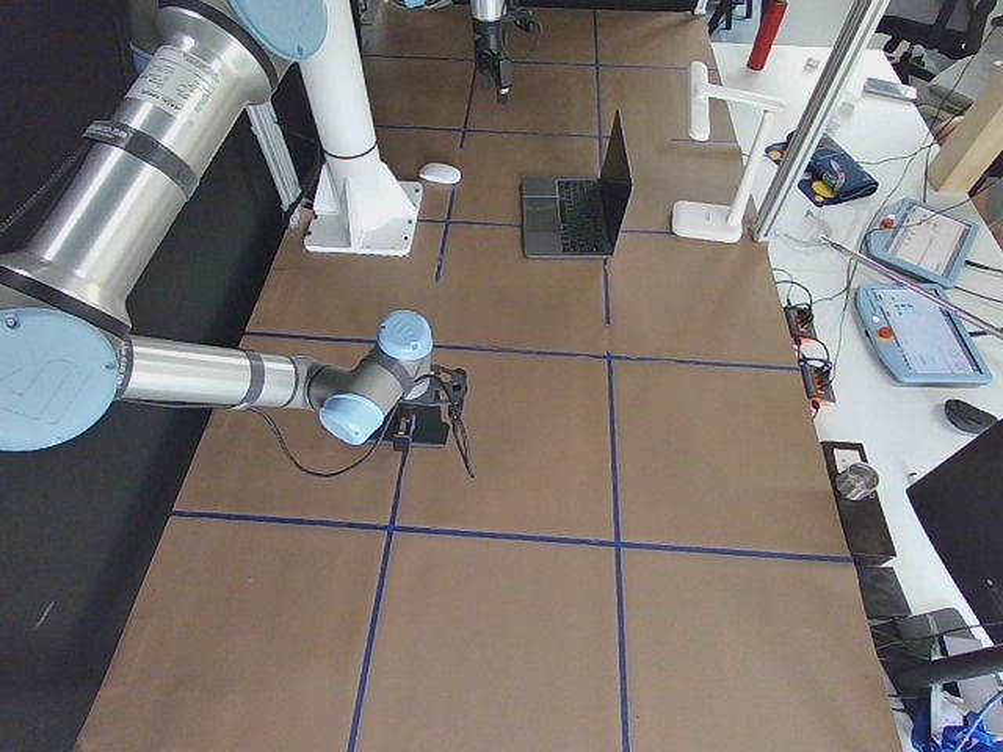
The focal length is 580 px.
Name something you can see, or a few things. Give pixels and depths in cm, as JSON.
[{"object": "grey open laptop", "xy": [572, 218], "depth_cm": 147.4}, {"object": "black mouse pad", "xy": [412, 425], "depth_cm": 99.3}, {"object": "red bottle", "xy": [770, 22], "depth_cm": 200.4}, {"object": "metal rod tool", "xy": [851, 253], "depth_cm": 155.5}, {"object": "white computer mouse", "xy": [441, 173], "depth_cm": 156.1}, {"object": "black desk mouse", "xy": [972, 419], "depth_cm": 125.1}]
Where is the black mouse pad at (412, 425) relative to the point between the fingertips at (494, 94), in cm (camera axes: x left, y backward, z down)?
13.6, 37.8, 74.5
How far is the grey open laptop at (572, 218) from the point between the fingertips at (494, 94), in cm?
34.8
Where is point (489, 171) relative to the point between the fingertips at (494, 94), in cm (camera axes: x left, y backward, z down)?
1.6, -23.0, 10.4
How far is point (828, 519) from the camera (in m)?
1.033
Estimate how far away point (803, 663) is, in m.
0.900
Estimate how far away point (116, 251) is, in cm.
50.0
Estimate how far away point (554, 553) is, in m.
0.998
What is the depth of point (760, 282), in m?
1.361
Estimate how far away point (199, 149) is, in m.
0.543
